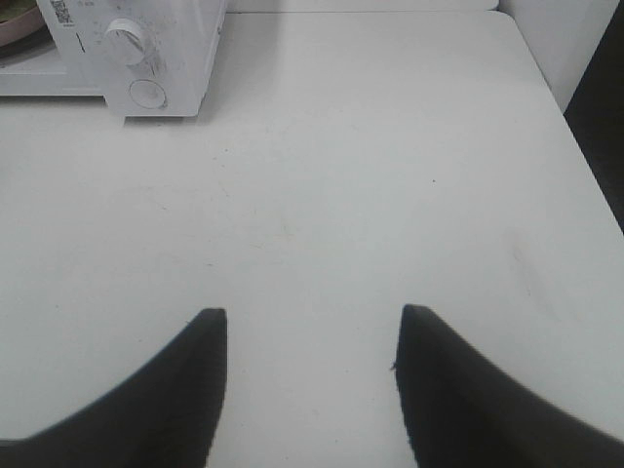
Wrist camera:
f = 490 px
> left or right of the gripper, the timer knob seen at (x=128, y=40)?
Left
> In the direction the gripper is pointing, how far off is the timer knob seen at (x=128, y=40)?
About 14.2 in
